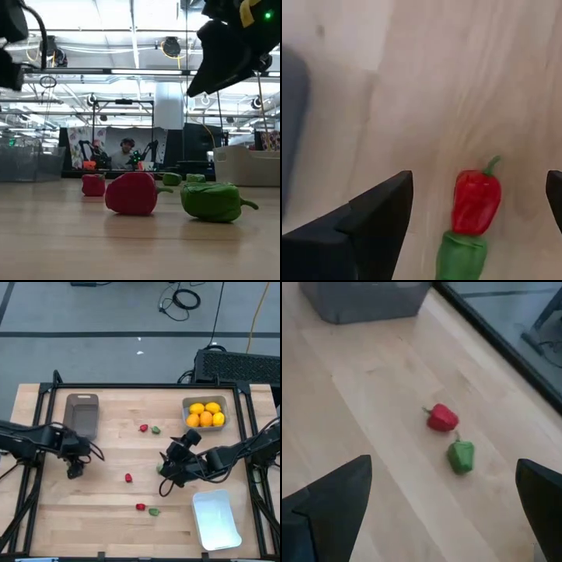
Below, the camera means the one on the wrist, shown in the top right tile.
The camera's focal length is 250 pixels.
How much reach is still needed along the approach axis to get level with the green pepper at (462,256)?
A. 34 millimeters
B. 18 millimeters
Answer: B
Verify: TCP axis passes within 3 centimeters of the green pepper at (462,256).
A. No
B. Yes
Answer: A
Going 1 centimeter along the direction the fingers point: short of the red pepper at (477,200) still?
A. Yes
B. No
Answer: A
